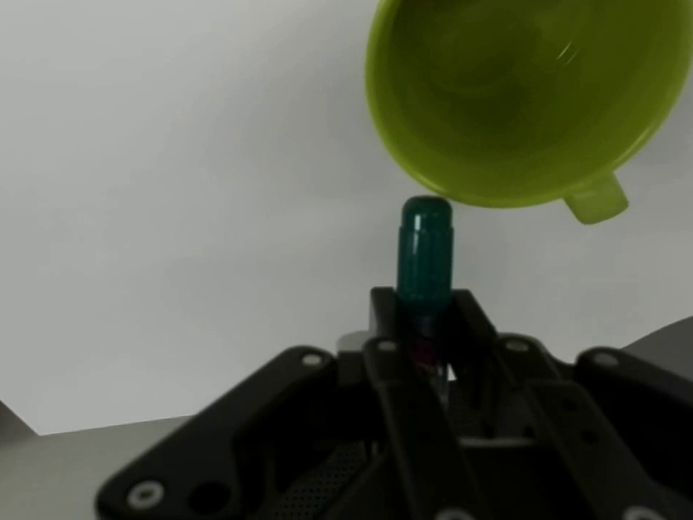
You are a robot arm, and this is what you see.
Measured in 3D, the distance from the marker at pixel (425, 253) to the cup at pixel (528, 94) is 11.1 centimetres.
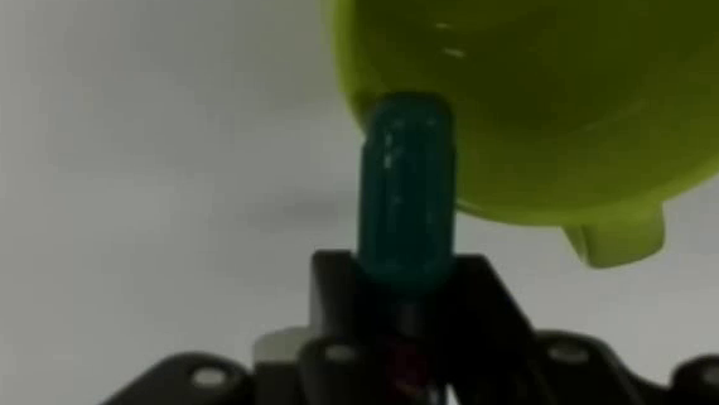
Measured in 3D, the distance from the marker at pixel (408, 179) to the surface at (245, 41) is 12.0 centimetres.
